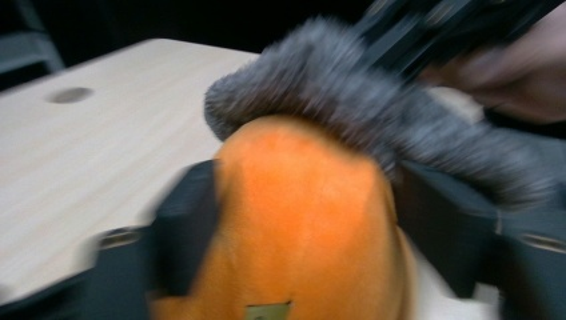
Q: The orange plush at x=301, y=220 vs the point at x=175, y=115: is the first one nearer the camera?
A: yes
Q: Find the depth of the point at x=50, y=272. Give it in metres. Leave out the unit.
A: 0.198
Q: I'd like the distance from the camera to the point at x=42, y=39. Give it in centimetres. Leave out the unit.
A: 154.3
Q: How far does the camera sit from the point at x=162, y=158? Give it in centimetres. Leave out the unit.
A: 29.3
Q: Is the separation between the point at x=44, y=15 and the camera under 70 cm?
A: no
